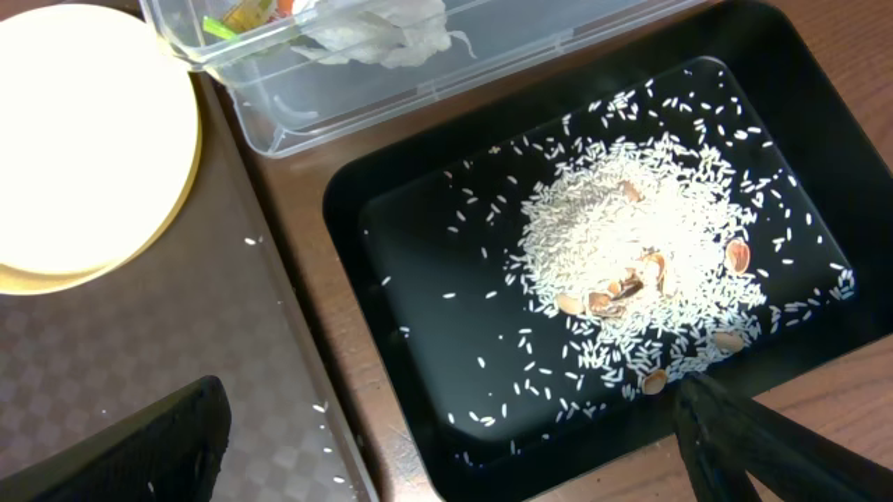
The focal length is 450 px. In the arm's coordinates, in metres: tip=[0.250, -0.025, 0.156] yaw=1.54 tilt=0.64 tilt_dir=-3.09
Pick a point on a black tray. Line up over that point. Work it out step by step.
Black tray: at (392, 200)
Where the gripper would land: (459, 372)
Error right in the image ≈ -0.040 m
Error up in the image ≈ 0.100 m
Image right, in the arm's axes = (cos(yaw), sin(yaw)) = (cos(1.54), sin(1.54)) = (0.031, 1.000)
Image up, in the arm's axes = (-sin(yaw), cos(yaw)) = (-1.000, 0.031)
Move = error right × image right + error up × image up = -0.040 × (0.031, 1.000) + 0.100 × (-1.000, 0.031) = (-0.101, -0.037) m
Goal = tip + move = (0.250, -0.025) + (-0.101, -0.037) = (0.149, -0.062) m
Length of the move = √((-0.101)² + (-0.037)²) = 0.108 m
Already lined up (within 0.02 m)? 0.108 ≥ 0.02, so no
